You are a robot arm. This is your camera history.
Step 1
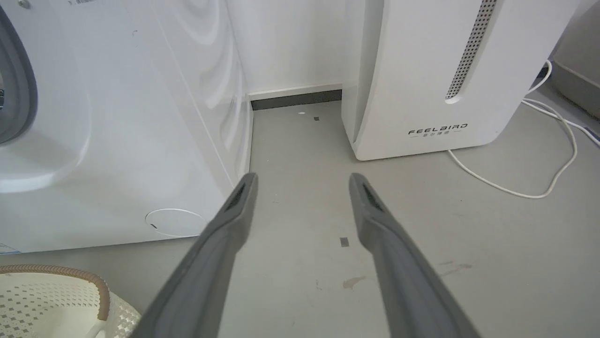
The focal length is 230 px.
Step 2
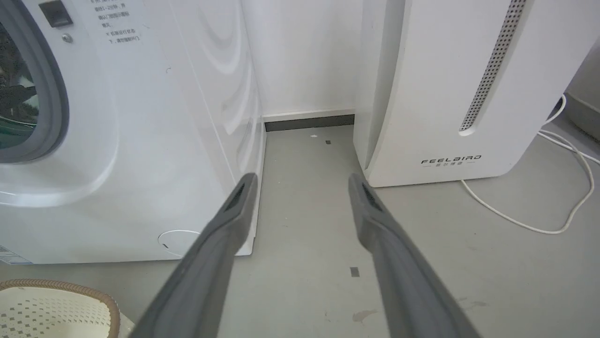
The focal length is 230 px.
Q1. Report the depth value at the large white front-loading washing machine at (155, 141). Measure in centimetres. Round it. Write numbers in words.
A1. Twenty-eight centimetres.

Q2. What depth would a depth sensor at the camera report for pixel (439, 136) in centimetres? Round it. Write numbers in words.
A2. Fifty centimetres.

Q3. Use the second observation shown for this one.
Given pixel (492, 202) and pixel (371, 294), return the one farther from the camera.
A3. Pixel (492, 202).

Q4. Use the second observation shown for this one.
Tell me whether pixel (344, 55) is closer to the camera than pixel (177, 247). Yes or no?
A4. No.

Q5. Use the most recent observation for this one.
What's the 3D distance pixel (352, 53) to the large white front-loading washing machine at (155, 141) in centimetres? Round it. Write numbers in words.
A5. Sixty-three centimetres.

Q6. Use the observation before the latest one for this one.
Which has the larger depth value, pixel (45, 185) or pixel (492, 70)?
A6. Pixel (492, 70).

